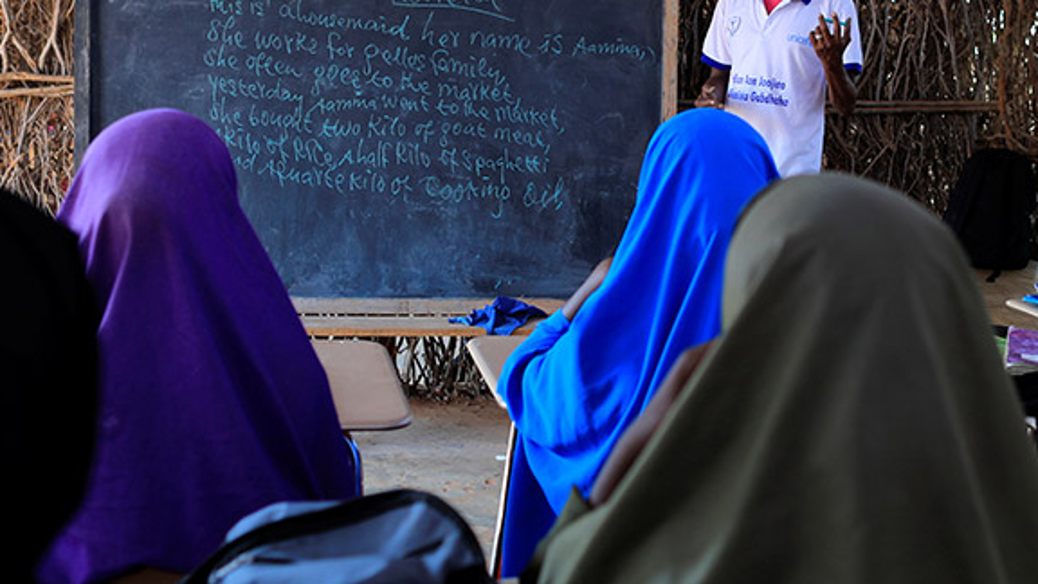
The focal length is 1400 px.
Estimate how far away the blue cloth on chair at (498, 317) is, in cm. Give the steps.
Opposite edges: (449, 321), (548, 315)
Physical size: about 26.0 cm
Size in the image = sqrt((548 - 449)^2 + (321 - 315)^2) = 99 px
Depth = focal length * physical size / size in the image = 1400 * 26.0 / 99 = 367.7 cm
